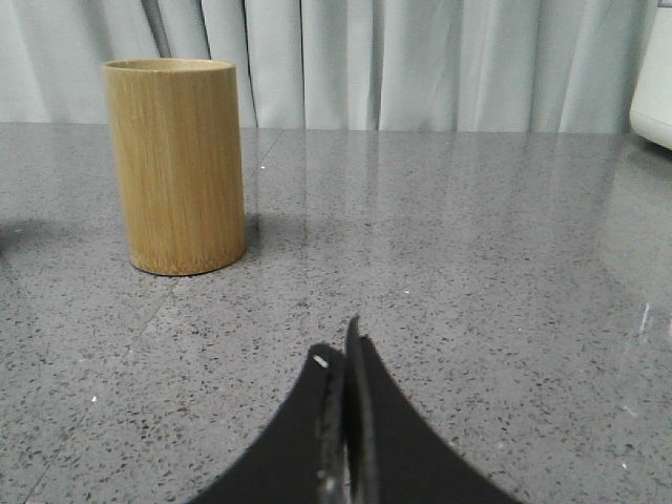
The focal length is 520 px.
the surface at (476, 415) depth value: 0.227 meters
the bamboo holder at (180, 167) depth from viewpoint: 0.314 meters
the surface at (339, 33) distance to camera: 0.711 meters
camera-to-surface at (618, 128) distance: 0.721 meters
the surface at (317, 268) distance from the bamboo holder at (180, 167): 0.112 meters
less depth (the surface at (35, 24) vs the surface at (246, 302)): the surface at (246, 302)
